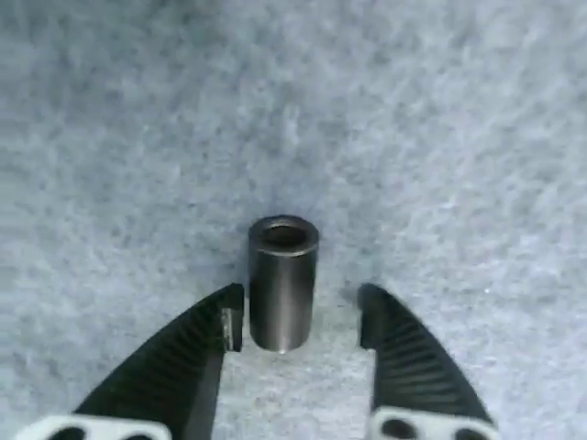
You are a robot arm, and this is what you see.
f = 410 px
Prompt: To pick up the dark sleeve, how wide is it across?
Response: 1.7 centimeters.

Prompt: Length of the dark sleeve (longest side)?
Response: 3.9 centimeters.

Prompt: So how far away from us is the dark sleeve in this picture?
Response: 10.5 centimeters.

